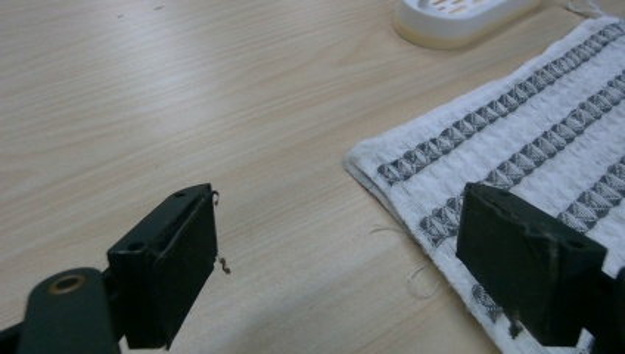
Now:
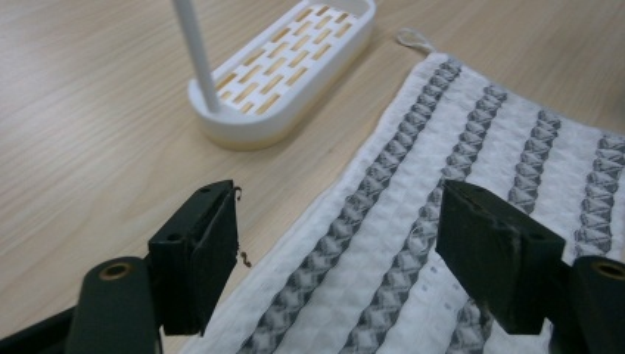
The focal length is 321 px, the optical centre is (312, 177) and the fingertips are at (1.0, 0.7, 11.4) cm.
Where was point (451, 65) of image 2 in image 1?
[621, 26]
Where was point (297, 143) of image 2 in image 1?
[472, 50]
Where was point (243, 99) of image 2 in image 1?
[439, 4]
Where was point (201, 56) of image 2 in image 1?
out of view
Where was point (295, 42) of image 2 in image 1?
out of view
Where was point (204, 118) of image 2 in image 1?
[406, 6]
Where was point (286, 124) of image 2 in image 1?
[468, 34]
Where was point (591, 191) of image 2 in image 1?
out of view
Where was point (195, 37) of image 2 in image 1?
out of view
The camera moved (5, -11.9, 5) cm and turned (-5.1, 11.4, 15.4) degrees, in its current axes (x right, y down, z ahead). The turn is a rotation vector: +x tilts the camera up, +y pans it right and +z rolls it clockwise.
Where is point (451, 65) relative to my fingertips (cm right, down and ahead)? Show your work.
Same point in image 1: (621, 26)
Lens distortion: small
Corrected for the turn = (621, 26) rotated by (5.1, -11.4, -15.4) degrees = (482, -49)
Disparity in y = -49 - 65 = -114 px
Pixels from centre = -49 - 177 = -226 px
Depth = (focal length * move down - pixels from centre * move ahead) / disparity = (321 * (-11.9) - (-226) * 5) / (-114) = (-3819.9 - (-1130)) / (-114) = -2689.9 / (-114) = 23.6 cm
Right of the camera = (x - centre x) * depth / focal length = (451 - 312) * 23.6 / 321 = 10.2 cm
Down from the camera = (y - centre y) * depth / focal length = (65 - 177) * 23.6 / 321 = -8.2 cm
From the fingertips = (right, down, depth) - fingertips = (10.2, -8.2, 23.6) - (1.0, 0.7, 11.4) = (9.2, -8.9, 12.2) cm
Would closing now pinch that exact spot? no
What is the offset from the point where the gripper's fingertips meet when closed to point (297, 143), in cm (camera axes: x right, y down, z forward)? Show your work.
Same point in image 1: (472, 50)
Lens distortion: small
Corrected for the turn = (472, 50) rotated by (5.1, -11.4, -15.4) degrees = (363, -4)
Disparity in y = -4 - 143 = -147 px
Pixels from centre = -4 - 177 = -181 px
Depth = (focal length * move down - pixels from centre * move ahead) / disparity = (321 * (-11.9) - (-181) * 5) / (-147) = (-3819.9 - (-905)) / (-147) = -2914.9 / (-147) = 19.8 cm
Right of the camera = (x - centre x) * depth / focal length = (297 - 312) * 19.8 / 321 = -0.9 cm
Down from the camera = (y - centre y) * depth / focal length = (143 - 177) * 19.8 / 321 = -2.1 cm
From the fingertips = (right, down, depth) - fingertips = (-0.9, -2.1, 19.8) - (1.0, 0.7, 11.4) = (-1.9, -2.8, 8.4) cm
Would closing now pinch that exact spot? no
